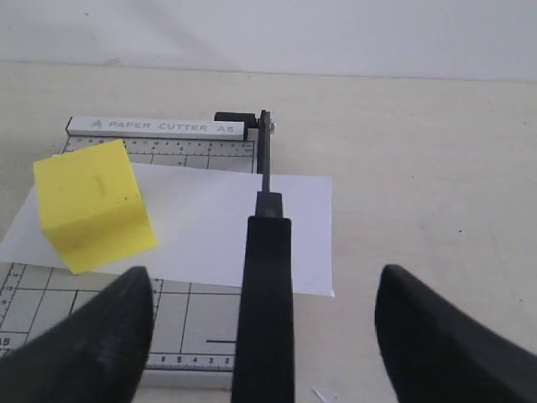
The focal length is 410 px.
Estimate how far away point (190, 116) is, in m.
0.464
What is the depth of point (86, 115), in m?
0.463
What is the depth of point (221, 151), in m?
0.379
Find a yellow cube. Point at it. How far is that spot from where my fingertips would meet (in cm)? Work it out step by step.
Where the fingertips would meet: at (265, 294), depth ≈ 12.0 cm
Yellow cube: at (96, 222), depth ≈ 26.7 cm
Ahead = object depth − fingertip depth = 26.7 − 12.0 = 14.7 cm
Right of the fingertips ≈ -10.9 cm
Down from the fingertips ≈ -0.7 cm
Straight-line distance = √(ahead² + right² + down²) = √(14.7² + (-10.9)² + (-0.7)²) = 18.3 cm
